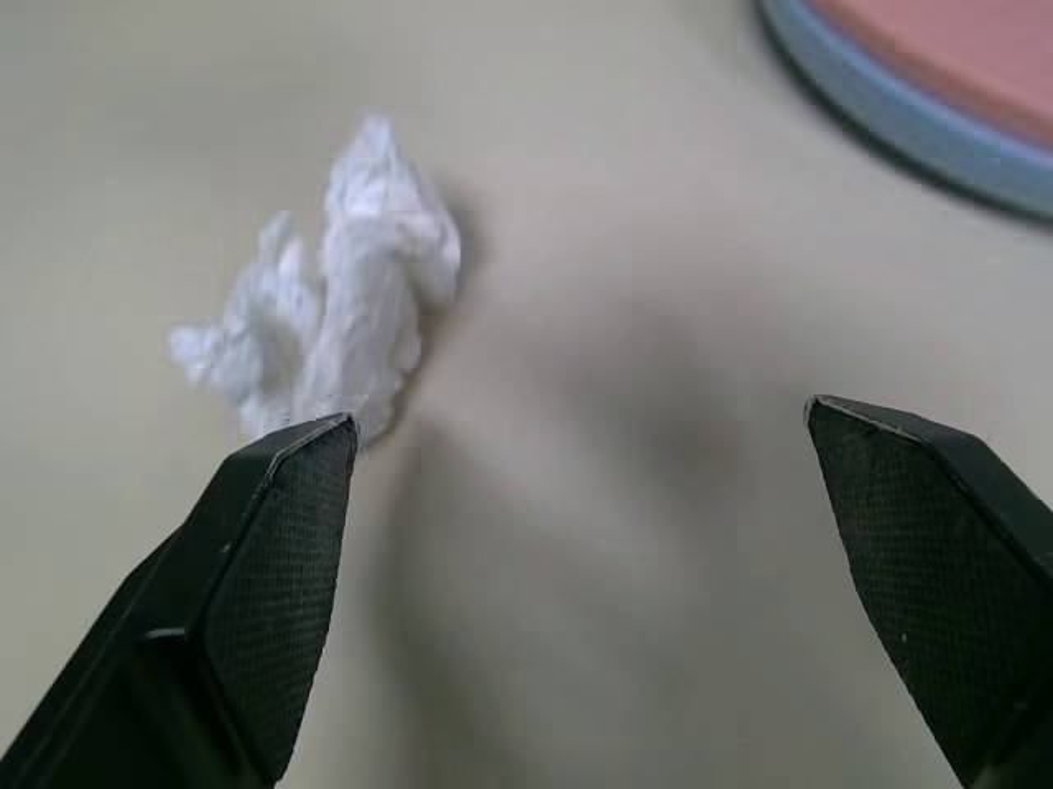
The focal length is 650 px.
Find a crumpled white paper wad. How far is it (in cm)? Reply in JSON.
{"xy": [329, 322], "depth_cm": 11.6}
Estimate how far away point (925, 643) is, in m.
0.071
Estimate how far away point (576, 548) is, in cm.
11.6
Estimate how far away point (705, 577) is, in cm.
11.1
